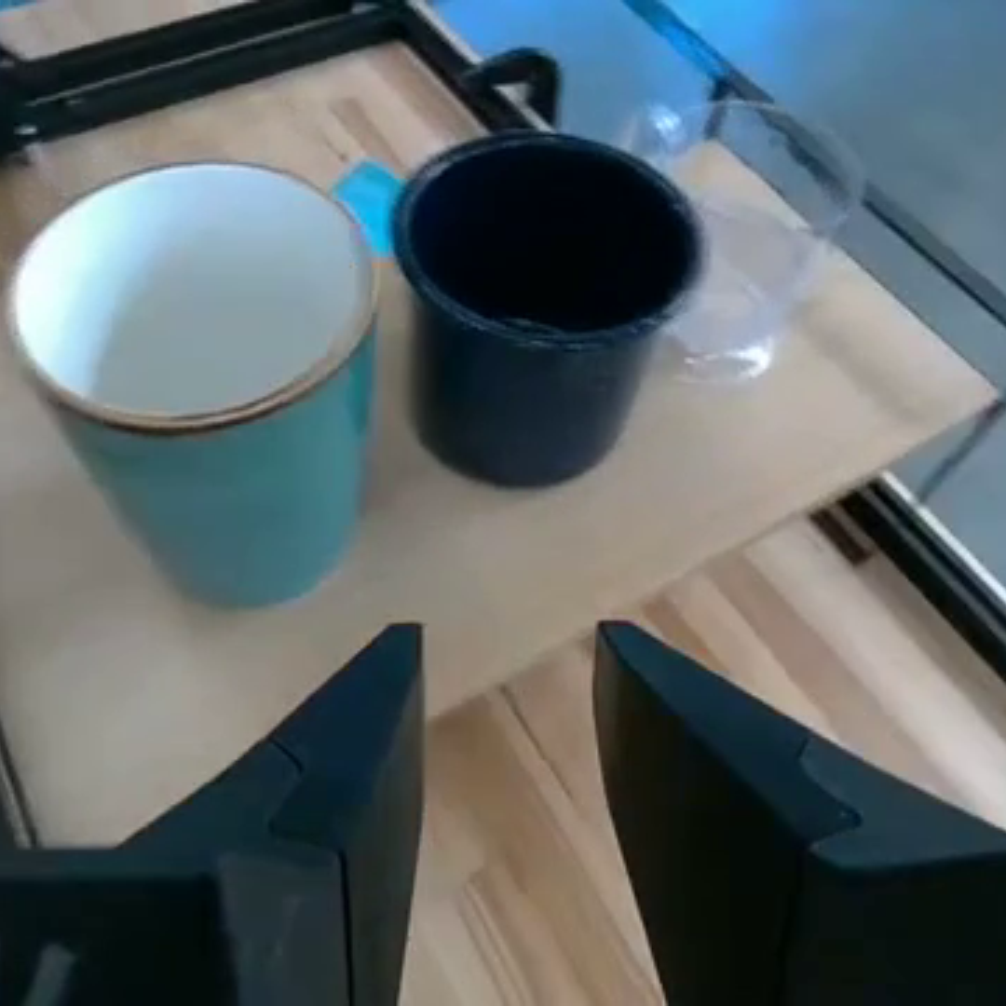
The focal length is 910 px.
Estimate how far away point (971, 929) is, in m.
0.043
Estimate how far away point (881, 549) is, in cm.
51.1
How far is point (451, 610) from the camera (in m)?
0.318
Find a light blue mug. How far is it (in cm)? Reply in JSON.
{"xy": [208, 378], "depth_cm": 22.3}
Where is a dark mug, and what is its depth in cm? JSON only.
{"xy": [549, 266], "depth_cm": 34.6}
